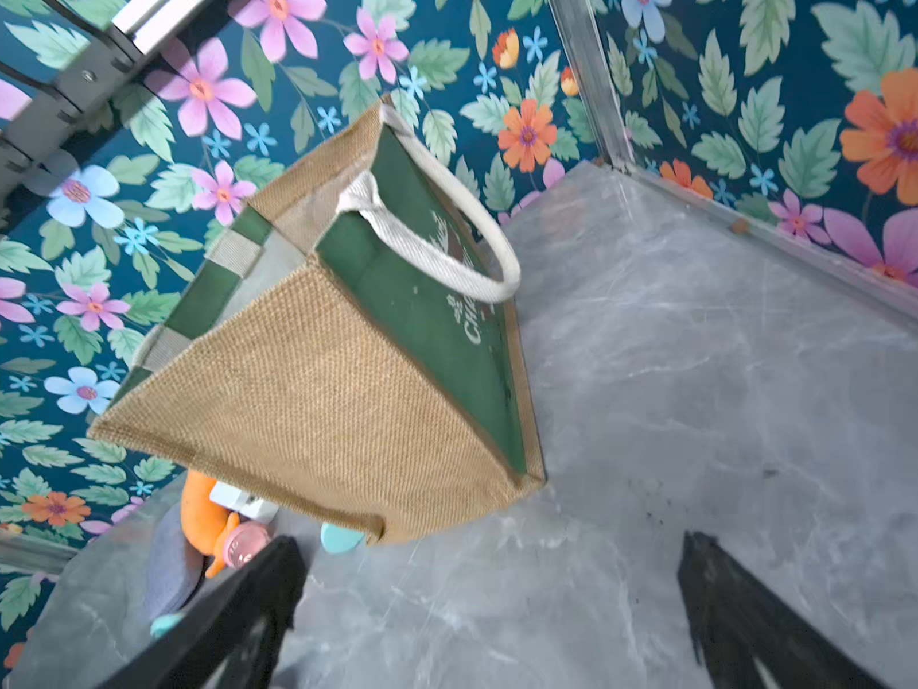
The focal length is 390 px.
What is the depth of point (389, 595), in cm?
32.7
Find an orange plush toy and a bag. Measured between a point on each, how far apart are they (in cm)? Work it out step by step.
Orange plush toy: pixel (207, 522), depth ≈ 46.6 cm
Bag: pixel (326, 379), depth ≈ 19.4 cm
Gap in the image plane ≈ 31.2 cm
Depth gap = 46.6 − 19.4 = 27.2 cm
Distance = √(gap in the image plane² + depth gap²) = √(31.2² + 27.2²) = 41.4 cm
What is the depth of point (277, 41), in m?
0.41
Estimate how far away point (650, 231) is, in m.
0.41
